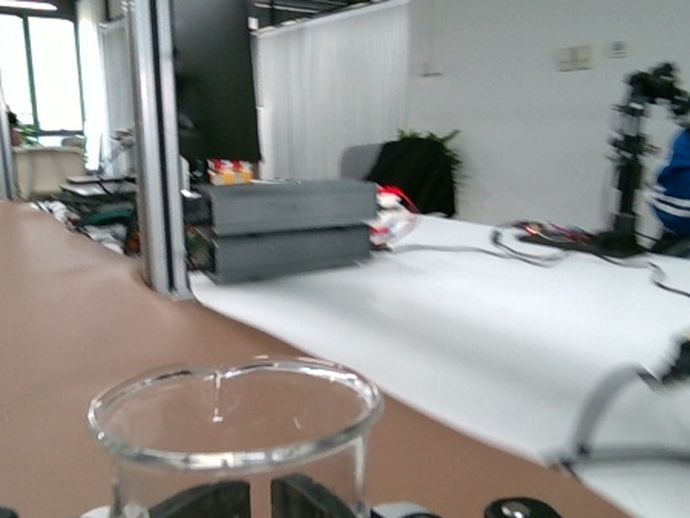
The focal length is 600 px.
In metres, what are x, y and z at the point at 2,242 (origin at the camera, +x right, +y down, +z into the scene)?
(-0.614, -0.029, 1.019)

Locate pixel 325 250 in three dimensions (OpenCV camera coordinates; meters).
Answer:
(-0.028, -0.012, 0.852)

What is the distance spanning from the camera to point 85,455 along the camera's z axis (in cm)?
35.9

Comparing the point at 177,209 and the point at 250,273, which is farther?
the point at 250,273

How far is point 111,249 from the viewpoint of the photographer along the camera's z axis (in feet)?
3.13

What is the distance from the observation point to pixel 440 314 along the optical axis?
66.7cm

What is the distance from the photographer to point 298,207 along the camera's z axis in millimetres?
817

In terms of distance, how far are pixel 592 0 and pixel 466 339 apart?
3317 millimetres

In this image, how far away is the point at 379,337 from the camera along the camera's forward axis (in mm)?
596

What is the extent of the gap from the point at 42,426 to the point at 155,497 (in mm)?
354

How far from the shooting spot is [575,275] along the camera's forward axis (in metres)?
0.83

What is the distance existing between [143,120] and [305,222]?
277 mm

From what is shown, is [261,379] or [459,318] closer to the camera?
[261,379]

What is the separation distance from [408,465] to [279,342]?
224 mm

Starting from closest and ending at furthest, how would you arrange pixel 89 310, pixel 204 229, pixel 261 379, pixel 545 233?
1. pixel 261 379
2. pixel 89 310
3. pixel 204 229
4. pixel 545 233

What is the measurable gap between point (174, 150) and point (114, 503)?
58.7 centimetres

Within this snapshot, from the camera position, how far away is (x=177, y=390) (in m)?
0.13

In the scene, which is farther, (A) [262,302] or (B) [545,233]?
(B) [545,233]

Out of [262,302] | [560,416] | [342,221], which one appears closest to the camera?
[560,416]

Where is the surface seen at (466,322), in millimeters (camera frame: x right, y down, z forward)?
(129, 68, 644)

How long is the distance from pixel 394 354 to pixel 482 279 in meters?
0.30

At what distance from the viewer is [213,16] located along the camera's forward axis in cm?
106.4

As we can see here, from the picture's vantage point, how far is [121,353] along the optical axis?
1.699 ft
